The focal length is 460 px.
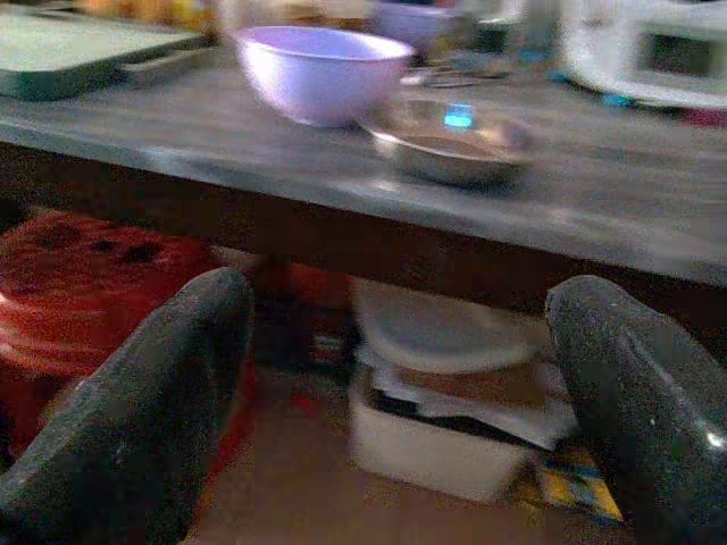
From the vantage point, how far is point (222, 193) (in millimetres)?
334

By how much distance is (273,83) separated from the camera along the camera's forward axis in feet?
1.16

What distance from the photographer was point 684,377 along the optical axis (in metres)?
0.06

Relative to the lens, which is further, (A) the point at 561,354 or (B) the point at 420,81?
(B) the point at 420,81

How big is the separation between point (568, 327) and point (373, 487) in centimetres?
84.2

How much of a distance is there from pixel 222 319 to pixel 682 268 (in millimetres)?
304

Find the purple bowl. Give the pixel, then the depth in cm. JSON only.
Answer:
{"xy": [320, 70], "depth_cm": 32.9}

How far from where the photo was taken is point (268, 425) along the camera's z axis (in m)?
0.89

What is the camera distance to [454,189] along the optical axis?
0.32 m

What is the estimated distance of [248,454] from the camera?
850 mm

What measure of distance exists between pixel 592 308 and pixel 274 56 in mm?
317

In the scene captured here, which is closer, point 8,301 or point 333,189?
point 333,189

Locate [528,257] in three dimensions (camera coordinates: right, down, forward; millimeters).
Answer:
(110, -5, 306)

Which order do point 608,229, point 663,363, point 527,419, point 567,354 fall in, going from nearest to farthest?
1. point 663,363
2. point 567,354
3. point 608,229
4. point 527,419

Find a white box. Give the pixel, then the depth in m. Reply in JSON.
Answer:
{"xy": [437, 426], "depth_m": 0.709}

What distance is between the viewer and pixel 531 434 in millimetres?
687

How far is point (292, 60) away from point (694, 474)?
33.5 cm

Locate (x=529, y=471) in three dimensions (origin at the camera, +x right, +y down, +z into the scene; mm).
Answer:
(307, 384, 847)

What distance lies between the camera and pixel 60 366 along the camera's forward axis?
0.52 m
